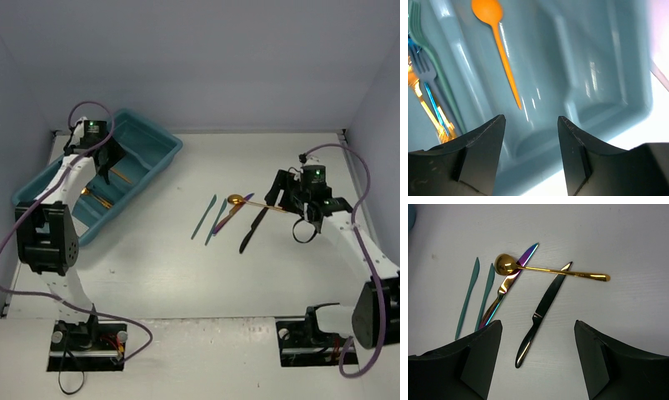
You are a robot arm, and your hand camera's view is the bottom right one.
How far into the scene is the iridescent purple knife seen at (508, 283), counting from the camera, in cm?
29.8 cm.
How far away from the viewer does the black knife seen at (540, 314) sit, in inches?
About 11.0 in.
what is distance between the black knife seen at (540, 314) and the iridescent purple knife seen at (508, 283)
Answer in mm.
About 84 mm.
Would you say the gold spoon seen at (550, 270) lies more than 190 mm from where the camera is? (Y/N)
Y
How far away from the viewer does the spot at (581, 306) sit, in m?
About 0.257 m.
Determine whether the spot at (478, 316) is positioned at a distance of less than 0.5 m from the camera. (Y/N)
Y
